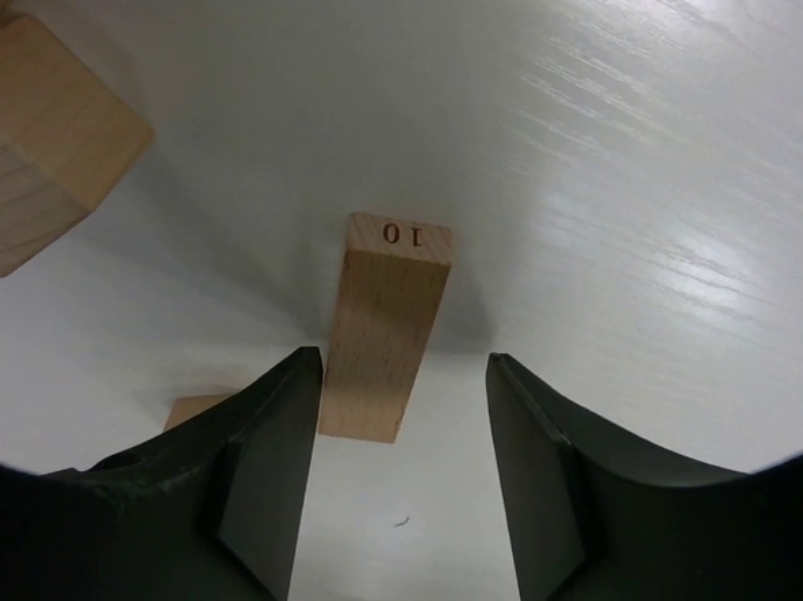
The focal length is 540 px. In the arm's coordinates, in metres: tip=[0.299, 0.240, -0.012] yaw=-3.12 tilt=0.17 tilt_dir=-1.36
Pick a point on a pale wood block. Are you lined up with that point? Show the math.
Pale wood block: at (389, 317)
Spot straight below the gripper: (399, 360)
Gap right in the picture ~ -0.001 m
Gap up in the picture ~ 0.024 m
Picture right, in the arm's axes = (cos(yaw), sin(yaw)) = (cos(-3.12), sin(-3.12)) = (-1.000, -0.022)
Picture up, in the arm's axes = (-sin(yaw), cos(yaw)) = (0.022, -1.000)
Move = gap right * picture right + gap up * picture up = -0.001 * (-1.000, -0.022) + 0.024 * (0.022, -1.000) = (0.002, -0.024) m
Target = tip + move = (0.299, 0.240) + (0.002, -0.024) = (0.301, 0.216) m
Distance to move = sqrt(0.002**2 + (-0.024)**2) = 0.024 m
Lined up (within 0.02 m)? 0.024 >= 0.02, so no
